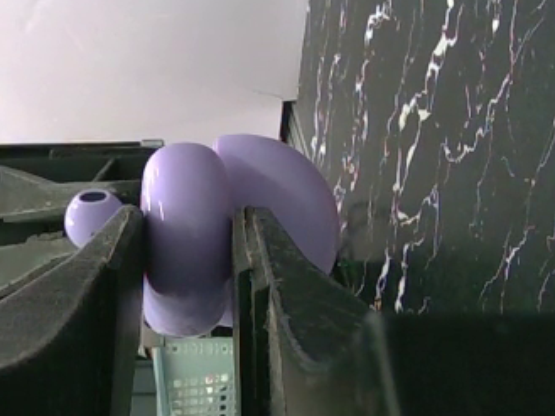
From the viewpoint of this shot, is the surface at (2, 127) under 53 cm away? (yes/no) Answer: no
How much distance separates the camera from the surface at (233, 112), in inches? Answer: 33.6 in
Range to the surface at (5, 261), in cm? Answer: 21.7 cm
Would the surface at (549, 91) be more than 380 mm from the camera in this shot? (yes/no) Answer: no
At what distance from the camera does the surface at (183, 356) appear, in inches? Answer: 36.8 in
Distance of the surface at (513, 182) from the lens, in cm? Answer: 30.0 cm
